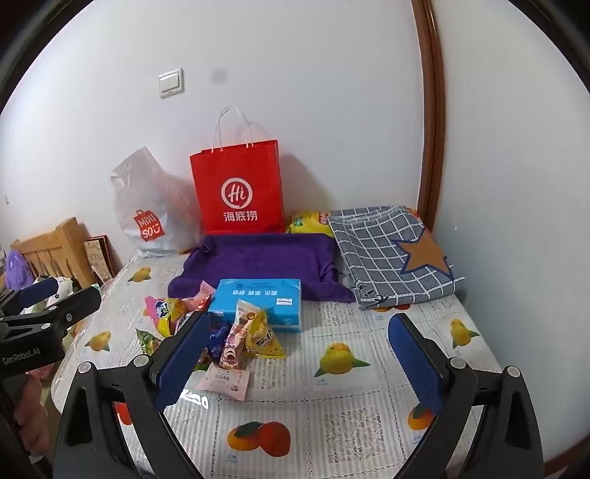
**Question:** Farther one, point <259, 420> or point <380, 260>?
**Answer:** Point <380, 260>

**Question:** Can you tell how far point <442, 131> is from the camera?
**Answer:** ~20 inches

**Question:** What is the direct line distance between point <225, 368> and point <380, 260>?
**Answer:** ~15 inches

